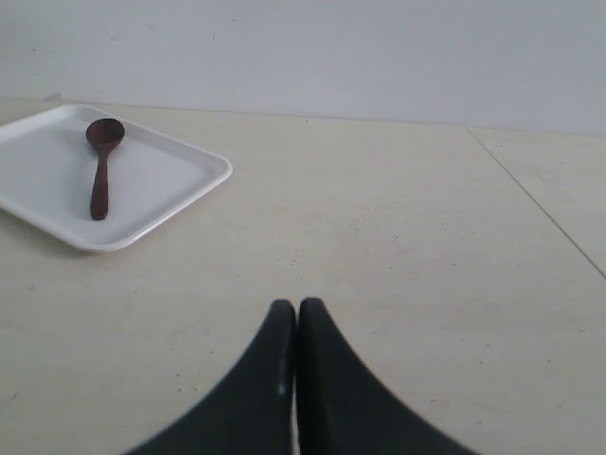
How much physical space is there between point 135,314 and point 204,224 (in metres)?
0.12

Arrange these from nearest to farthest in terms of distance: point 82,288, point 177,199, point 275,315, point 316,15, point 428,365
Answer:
point 275,315 < point 428,365 < point 82,288 < point 177,199 < point 316,15

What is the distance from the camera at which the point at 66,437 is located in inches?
10.45

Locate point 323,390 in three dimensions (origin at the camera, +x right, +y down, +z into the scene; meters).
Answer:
(0.004, 0.030, 0.078)

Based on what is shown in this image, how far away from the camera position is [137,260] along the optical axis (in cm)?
39.0

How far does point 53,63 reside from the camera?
0.60m

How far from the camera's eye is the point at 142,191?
18.55 inches

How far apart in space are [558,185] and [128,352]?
0.53 meters

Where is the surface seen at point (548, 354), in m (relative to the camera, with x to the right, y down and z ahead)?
(0.186, 0.110, 0.354)

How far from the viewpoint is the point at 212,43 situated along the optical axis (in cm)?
60.6

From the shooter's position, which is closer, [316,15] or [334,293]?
[334,293]

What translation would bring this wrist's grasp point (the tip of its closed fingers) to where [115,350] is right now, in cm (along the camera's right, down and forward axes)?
(-12.4, 6.3, 19.6)

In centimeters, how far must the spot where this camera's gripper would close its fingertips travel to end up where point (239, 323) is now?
23.6

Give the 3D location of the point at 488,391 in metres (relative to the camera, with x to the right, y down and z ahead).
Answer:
(0.127, 0.125, 0.322)

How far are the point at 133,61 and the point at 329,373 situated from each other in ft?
2.01

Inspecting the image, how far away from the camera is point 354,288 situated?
1.282 feet

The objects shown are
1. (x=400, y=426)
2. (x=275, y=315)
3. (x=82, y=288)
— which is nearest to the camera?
(x=400, y=426)

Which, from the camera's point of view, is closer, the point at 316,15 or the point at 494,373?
the point at 494,373

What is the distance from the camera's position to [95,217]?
0.42 m

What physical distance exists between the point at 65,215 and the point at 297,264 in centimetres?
21.5

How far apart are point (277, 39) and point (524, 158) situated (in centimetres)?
36.8

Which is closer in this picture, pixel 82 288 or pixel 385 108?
pixel 82 288

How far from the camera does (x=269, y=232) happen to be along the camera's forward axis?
0.44 metres

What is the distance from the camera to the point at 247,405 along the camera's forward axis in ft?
0.24

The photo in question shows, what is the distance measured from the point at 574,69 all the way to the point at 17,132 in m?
0.74

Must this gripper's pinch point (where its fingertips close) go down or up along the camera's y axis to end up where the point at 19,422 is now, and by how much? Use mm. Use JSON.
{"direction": "down", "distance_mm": 91}

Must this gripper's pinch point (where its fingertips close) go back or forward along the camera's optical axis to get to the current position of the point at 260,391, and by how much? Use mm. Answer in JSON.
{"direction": "back", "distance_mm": 44}
